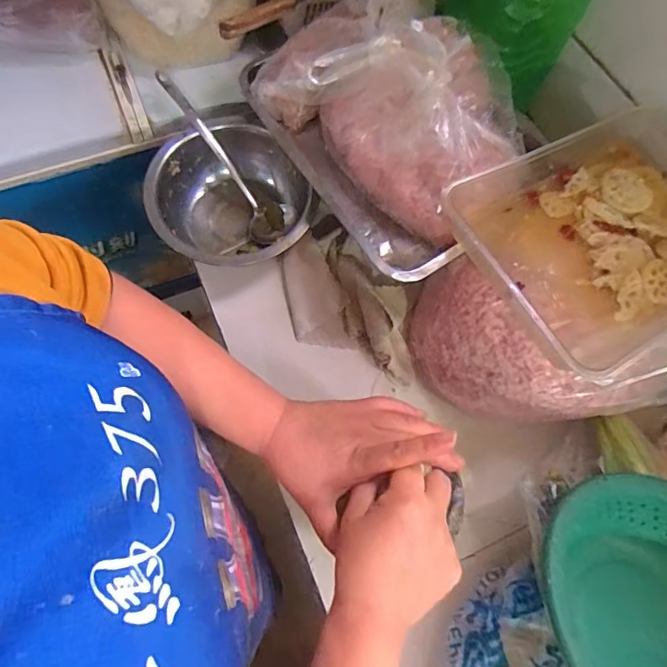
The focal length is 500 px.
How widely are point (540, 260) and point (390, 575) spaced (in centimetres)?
36.3

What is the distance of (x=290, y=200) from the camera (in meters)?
0.697

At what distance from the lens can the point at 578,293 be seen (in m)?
0.551

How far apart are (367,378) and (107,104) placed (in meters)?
0.563

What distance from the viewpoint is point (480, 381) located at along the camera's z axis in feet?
1.926

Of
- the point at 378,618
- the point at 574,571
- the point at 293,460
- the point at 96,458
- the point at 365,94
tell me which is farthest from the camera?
the point at 365,94

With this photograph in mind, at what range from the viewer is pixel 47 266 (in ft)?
1.022

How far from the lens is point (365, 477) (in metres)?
0.430

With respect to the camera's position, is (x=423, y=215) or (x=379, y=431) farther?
(x=423, y=215)

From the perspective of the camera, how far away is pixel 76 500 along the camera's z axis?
217 millimetres

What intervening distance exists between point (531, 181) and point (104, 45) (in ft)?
1.969

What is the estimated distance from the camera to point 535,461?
2.033ft

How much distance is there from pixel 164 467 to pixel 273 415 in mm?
186

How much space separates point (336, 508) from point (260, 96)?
480mm

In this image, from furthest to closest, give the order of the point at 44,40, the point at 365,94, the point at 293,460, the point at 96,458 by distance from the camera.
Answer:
the point at 44,40
the point at 365,94
the point at 293,460
the point at 96,458

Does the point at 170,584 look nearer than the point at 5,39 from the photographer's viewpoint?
Yes

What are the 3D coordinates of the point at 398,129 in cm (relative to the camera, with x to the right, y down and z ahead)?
(7.4, -23.6, 55.6)

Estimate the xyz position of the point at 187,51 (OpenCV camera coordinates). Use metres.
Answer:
(-0.208, -0.401, 0.653)

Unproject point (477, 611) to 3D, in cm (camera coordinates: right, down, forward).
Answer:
(13.9, 27.0, 53.4)

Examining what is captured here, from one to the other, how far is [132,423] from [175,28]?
0.584 metres

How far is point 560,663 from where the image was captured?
1.666 ft

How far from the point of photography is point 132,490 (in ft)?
0.811

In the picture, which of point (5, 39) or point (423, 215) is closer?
point (423, 215)
